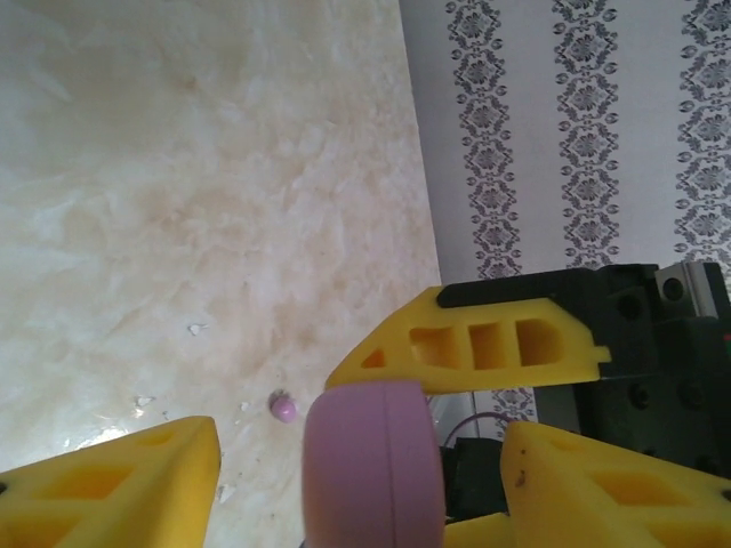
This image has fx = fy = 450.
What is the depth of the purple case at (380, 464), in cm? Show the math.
Actual size ~ 2.7 cm
Endpoints: (302, 464), (441, 464)
Apparent size = 441 - 302 = 139 px
Distance from the camera = focal length * actual size / apparent size = 450 * 2.7 / 139 = 8.7 cm
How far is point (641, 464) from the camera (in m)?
0.071
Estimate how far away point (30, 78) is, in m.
0.202
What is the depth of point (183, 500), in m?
0.078
